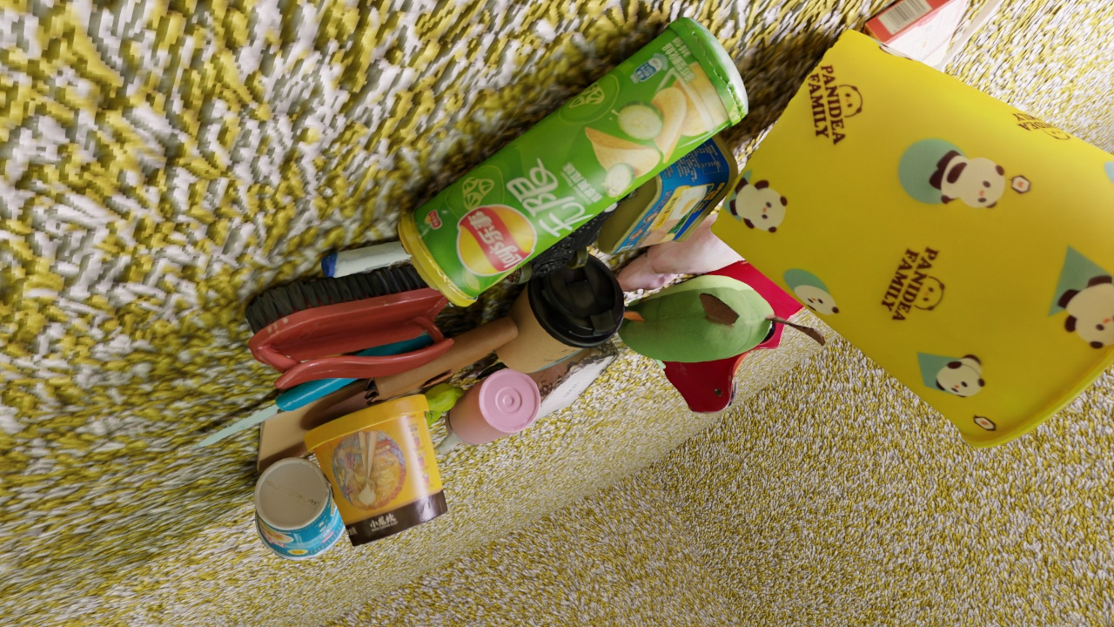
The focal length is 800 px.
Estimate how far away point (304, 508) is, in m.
0.765
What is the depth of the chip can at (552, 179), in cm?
49.1
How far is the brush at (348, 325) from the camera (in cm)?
54.6
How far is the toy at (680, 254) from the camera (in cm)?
82.6
